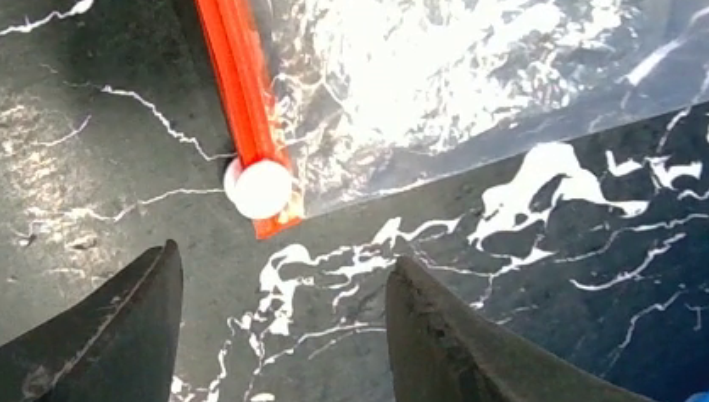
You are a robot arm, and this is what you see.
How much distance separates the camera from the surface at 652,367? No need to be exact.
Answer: Roughly 27 cm.
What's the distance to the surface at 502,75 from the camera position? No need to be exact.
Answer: Roughly 20 cm.
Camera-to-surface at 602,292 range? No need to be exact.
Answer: Roughly 25 cm.
